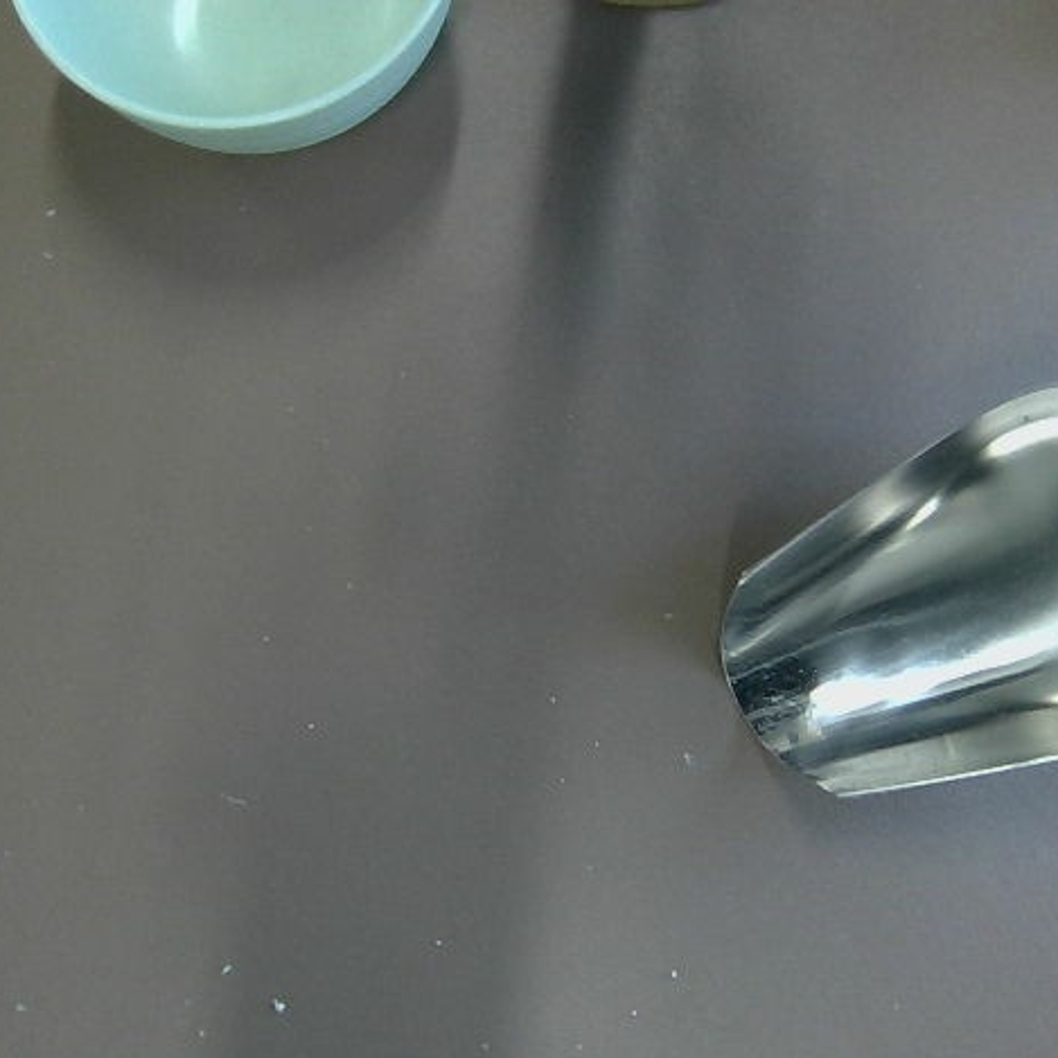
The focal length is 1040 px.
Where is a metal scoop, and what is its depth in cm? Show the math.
Location: (982, 596)
Opposite edges: (954, 431), (1019, 768)
Apparent span = √((1019 - 954)² + (768 - 431)²) = 343 px
Physical span ≈ 9.4 cm
Depth = focal length · physical span / apparent span = 1040 · 9.4 / 343 = 28.5 cm
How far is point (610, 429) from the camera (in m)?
0.325
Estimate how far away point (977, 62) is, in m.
0.331
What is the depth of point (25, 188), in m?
0.342
